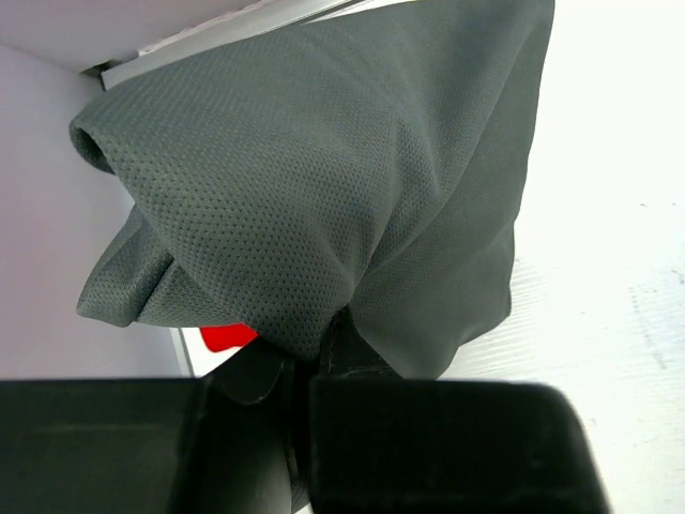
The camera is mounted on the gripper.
<question>Not the pixel distance, the real one: how far is the grey t-shirt at (343,193) from point (389,161) (inches)? Answer in a sentence.</question>
<answer>The distance is about 1.1 inches.</answer>
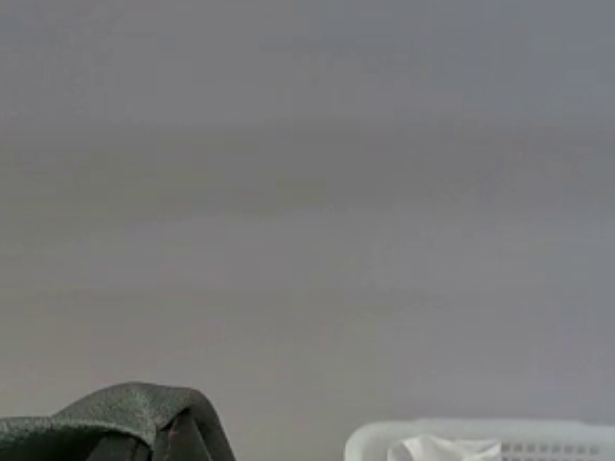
<question>Not the pixel distance, the real one: how far is point (487,373) from point (142,167) (inches)? Answer in a sentence.</question>
<answer>The distance is about 12.8 inches.</answer>
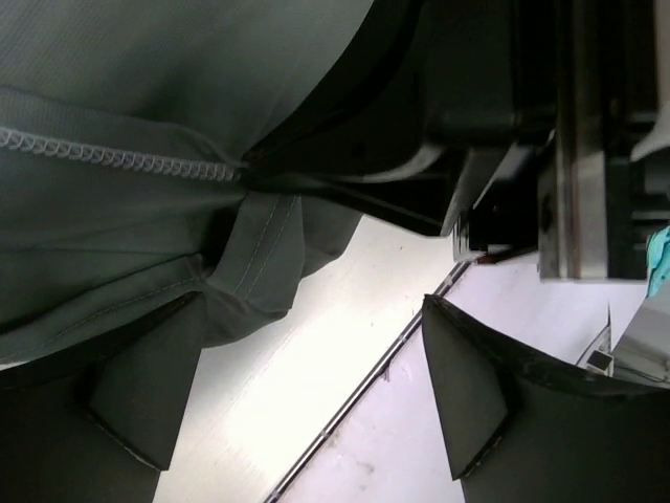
<question>Not the pixel distance, the real one: how far is the grey shirt at (257,262) from point (232,427) (inches)? Answer in a sentence.</question>
<answer>The distance is about 5.0 inches.</answer>
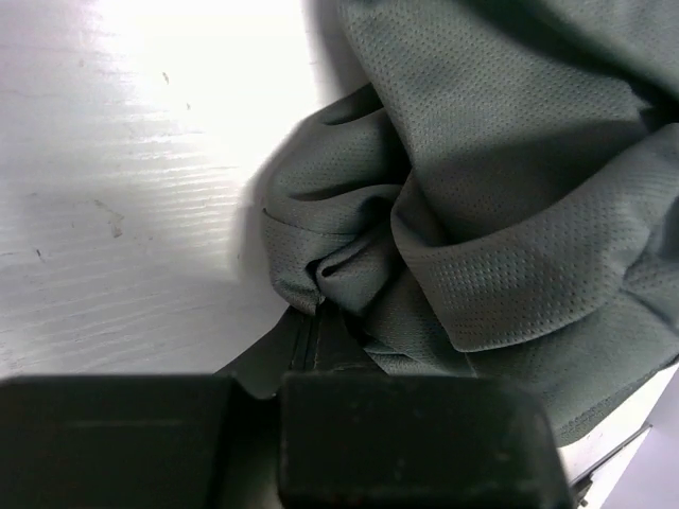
<question>Not the pixel distance, the real one: how far is the white table at (128,191) from the grey t-shirt at (499,212) (inches)? Answer in a sentence.</question>
<answer>The distance is about 3.7 inches.</answer>
